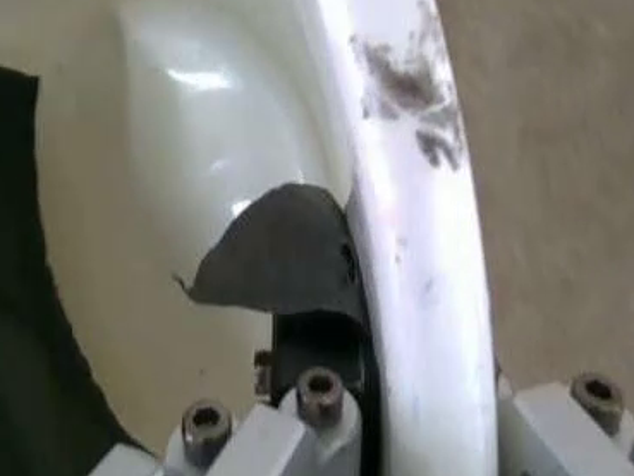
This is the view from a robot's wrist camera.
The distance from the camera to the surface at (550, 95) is 37.3 centimetres.
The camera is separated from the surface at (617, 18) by 36.8 centimetres.
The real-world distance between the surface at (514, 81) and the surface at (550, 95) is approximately 2.4 centimetres.
